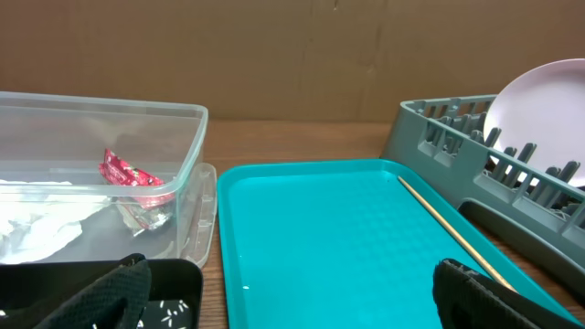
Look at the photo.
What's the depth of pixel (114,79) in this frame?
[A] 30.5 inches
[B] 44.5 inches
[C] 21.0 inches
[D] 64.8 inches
C
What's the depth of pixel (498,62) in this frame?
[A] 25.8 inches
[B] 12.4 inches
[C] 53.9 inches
A
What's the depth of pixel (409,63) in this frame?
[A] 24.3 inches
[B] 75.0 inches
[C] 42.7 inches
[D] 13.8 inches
A
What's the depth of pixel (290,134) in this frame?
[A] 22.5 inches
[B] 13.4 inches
A
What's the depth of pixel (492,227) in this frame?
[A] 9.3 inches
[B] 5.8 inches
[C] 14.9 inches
C
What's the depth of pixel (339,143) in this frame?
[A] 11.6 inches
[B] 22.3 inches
B
